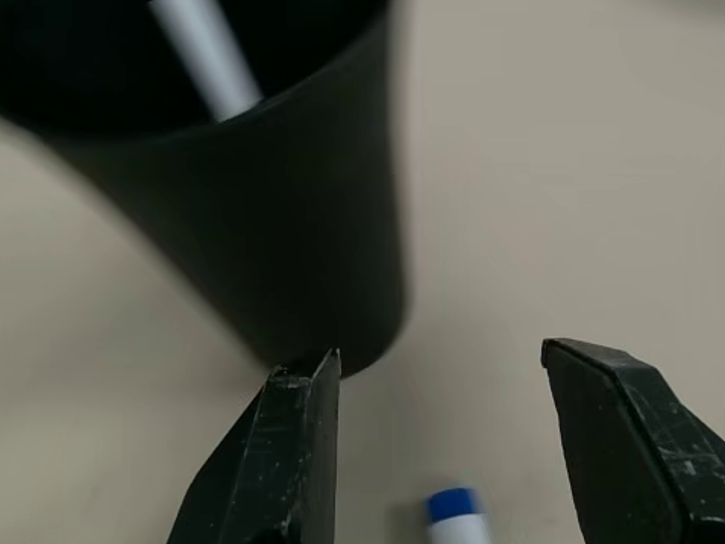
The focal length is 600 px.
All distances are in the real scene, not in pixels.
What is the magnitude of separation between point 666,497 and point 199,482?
0.051 m

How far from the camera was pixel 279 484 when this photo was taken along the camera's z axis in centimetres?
6.4

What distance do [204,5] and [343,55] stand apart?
0.193 ft

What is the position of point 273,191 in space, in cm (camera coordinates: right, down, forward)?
(-1.6, -1.5, 11.2)

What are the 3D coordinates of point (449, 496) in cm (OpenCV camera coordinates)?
(2.2, 5.7, 14.8)

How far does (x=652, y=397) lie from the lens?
7.3 centimetres

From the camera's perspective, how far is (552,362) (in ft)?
0.343

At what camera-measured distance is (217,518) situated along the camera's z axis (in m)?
0.062

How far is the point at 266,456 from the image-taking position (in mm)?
68

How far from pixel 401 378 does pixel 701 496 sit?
0.126 metres

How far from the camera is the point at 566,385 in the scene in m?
0.094

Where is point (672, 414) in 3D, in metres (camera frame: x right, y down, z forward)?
(0.038, 0.017, 0.071)

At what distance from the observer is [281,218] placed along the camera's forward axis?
4.71 inches

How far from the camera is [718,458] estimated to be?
0.212 ft

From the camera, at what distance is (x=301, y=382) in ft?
0.268
